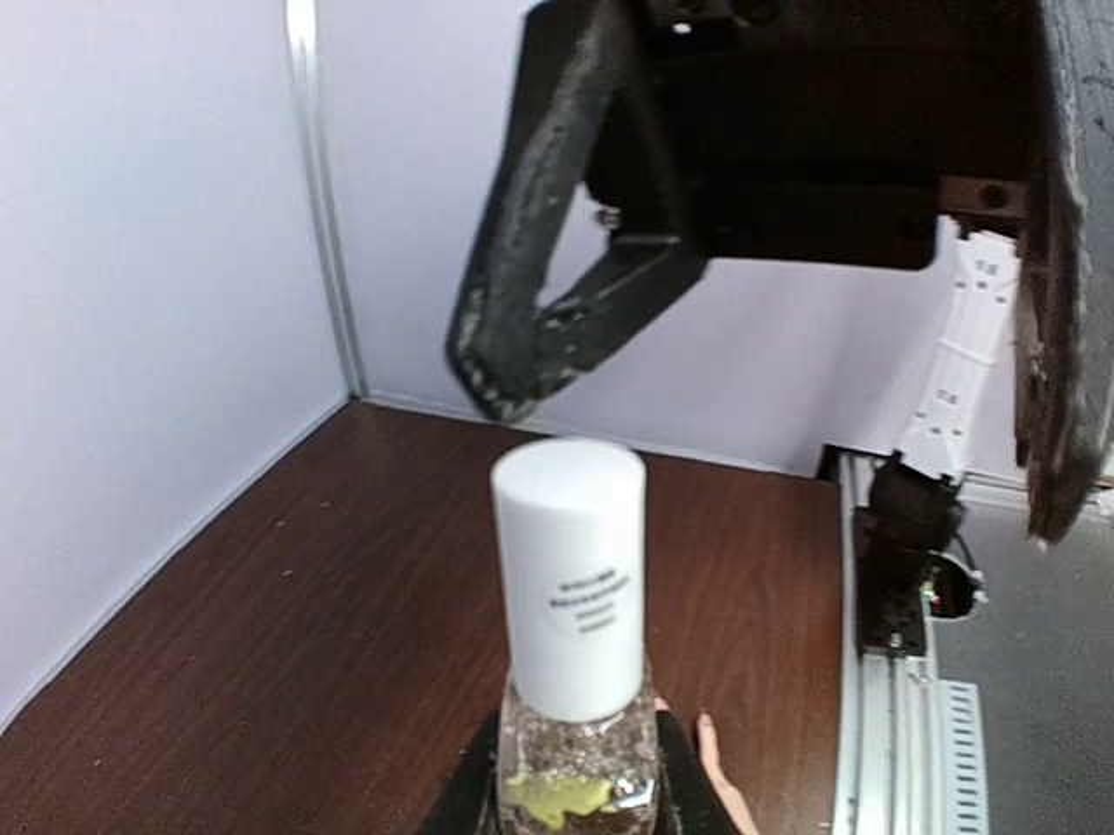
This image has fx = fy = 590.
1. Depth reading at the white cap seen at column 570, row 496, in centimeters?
5.8 centimeters
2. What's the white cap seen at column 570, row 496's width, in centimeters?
1.5 centimeters
